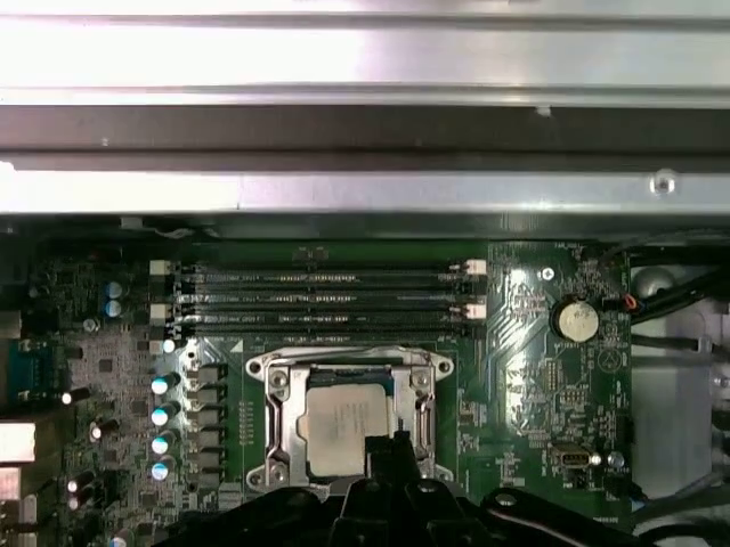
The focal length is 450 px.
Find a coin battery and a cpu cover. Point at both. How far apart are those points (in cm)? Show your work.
Coin battery: at (576, 320), depth ≈ 22.2 cm
Cpu cover: at (276, 401), depth ≈ 22.0 cm
Difference in the image plane ≈ 15.2 cm
Depth difference = 22.2 − 22.0 = 0.2 cm
Total distance = √(difference in the image plane² + depth difference²) = √(15.2² + 0.2²) = 15.2 cm
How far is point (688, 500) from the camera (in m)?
0.183
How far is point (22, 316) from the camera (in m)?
0.200
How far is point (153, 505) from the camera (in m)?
0.222
